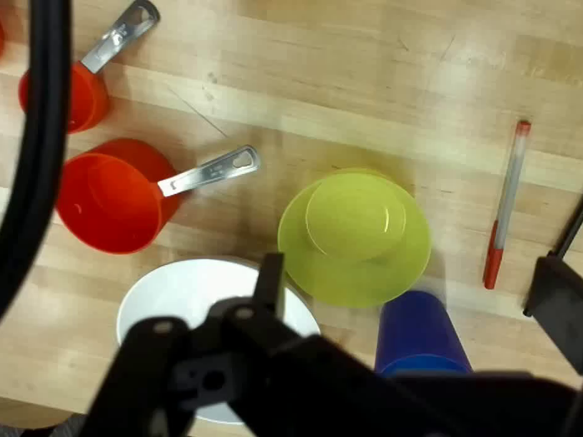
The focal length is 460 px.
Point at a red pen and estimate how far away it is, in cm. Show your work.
Position in the image: (509, 199)
Edges: (486, 289), (525, 120)
Size in the image = sqrt((525 - 486)**2 + (289 - 120)**2) = 173 px
Physical size ~ 15.3 cm
Depth = focal length * physical size / size in the image = 460 * 15.3 / 173 = 40.7 cm
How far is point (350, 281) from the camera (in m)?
0.400
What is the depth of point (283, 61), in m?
0.348
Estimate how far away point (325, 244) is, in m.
0.410
